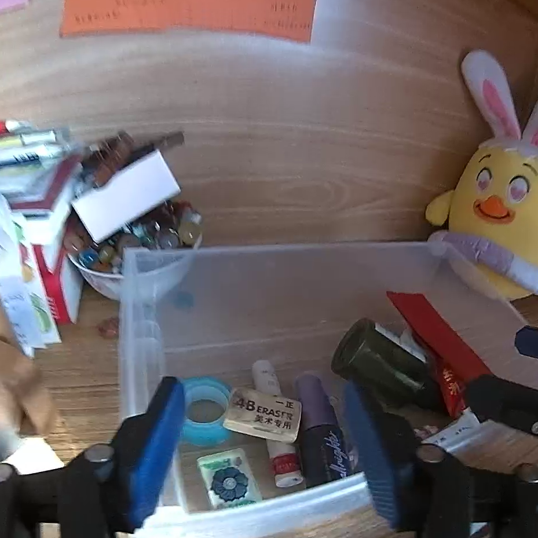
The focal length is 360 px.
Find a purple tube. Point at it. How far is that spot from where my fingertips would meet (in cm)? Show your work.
Where the fingertips would meet: pixel (266, 389), depth ≈ 13.1 cm
Purple tube: pixel (324, 436), depth ≈ 17.7 cm
Forward = object depth − fingertip depth = 17.7 − 13.1 = 4.6 cm
Right of the fingertips ≈ 3.1 cm
Down from the fingertips ≈ 3.9 cm
Straight-line distance = √(forward² + right² + down²) = √(4.6² + 3.1² + 3.9²) = 6.8 cm
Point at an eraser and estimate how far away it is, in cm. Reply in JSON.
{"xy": [263, 413], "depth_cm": 18.2}
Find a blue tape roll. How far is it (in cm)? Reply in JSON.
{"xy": [202, 410], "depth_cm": 19.6}
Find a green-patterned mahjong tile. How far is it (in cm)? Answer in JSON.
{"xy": [230, 478], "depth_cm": 16.5}
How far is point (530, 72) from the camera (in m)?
0.299
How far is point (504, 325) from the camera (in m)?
0.222
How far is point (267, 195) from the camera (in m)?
0.338
